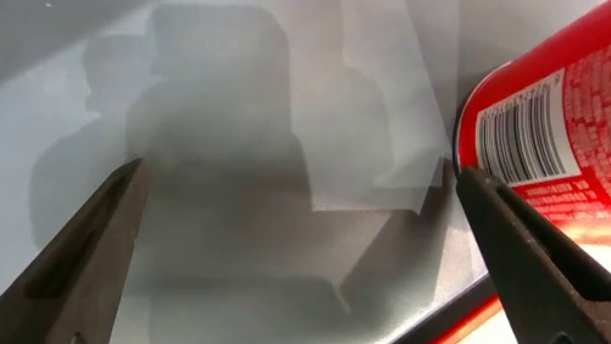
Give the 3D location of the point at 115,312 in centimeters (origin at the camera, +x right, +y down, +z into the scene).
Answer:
(-4.7, 3.5, 9.4)

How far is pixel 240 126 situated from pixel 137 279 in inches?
2.36

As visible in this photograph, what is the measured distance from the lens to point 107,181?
10.9 centimetres

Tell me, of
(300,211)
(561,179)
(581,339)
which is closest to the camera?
(581,339)

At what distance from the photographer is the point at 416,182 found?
139 mm

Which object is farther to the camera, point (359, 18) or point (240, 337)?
point (359, 18)

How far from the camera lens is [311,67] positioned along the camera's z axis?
14.1cm

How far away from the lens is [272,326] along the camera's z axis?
0.12 m

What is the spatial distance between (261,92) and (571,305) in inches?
4.05

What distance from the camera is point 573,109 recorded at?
4.00 inches

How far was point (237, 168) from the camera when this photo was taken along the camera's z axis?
132mm

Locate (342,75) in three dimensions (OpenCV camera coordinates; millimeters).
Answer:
(12, -33, 142)

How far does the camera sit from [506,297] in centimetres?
10.5

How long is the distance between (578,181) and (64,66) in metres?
0.15

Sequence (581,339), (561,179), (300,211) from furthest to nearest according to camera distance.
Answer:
(300,211) > (561,179) > (581,339)

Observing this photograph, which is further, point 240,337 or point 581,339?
point 240,337

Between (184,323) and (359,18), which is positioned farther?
(359,18)

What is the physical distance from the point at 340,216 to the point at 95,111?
0.09 metres

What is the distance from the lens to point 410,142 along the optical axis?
0.462 feet

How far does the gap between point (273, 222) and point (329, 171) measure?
25 millimetres

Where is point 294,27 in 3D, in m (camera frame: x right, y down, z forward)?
(-0.004, -0.050, 0.143)

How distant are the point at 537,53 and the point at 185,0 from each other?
0.368 feet

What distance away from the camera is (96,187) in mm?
125
